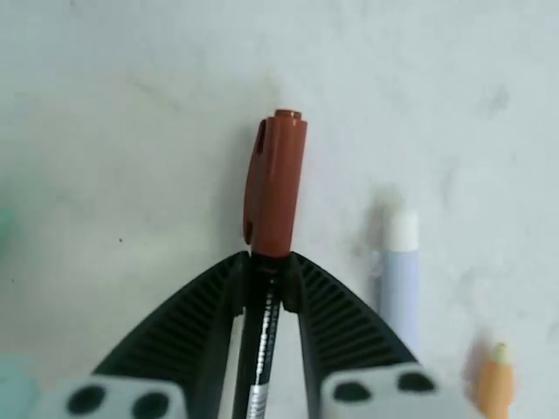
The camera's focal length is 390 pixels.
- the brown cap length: 46 mm
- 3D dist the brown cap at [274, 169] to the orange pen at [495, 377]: 110 mm
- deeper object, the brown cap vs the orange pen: the orange pen
